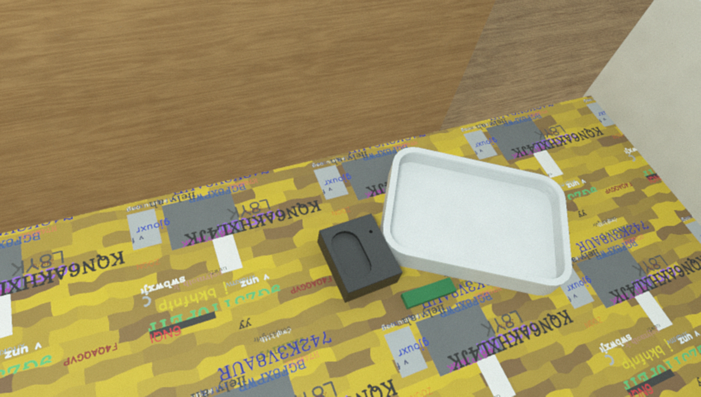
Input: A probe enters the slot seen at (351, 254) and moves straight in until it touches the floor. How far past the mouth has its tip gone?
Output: Approximately 6 mm.
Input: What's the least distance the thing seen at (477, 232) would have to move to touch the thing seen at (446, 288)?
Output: Approximately 5 mm.
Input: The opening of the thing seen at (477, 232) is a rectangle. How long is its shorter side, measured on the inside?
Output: Approximately 160 mm.
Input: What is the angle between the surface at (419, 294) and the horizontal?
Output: Approximately 0°.
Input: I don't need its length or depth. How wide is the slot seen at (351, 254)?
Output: Approximately 37 mm.
